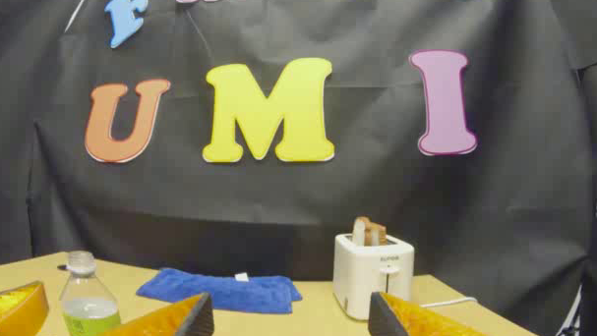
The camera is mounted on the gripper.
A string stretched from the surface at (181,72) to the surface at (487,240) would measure 1.04 m.
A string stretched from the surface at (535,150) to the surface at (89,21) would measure 1.73 m.
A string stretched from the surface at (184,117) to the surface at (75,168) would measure 0.47 m.
